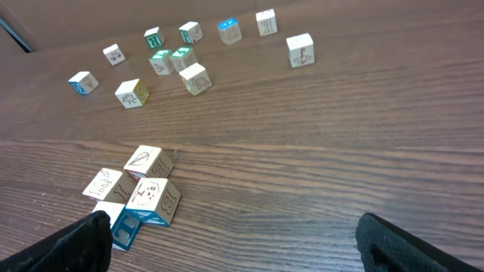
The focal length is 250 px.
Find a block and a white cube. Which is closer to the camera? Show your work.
Block: pixel (152, 205), depth ≈ 19.9 cm
White cube: pixel (299, 42), depth ≈ 31.4 cm
Comparison: 19.9 < 31.4
Closer: block
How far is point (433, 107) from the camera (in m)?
0.226
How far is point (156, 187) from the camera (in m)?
0.212
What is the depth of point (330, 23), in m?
0.393
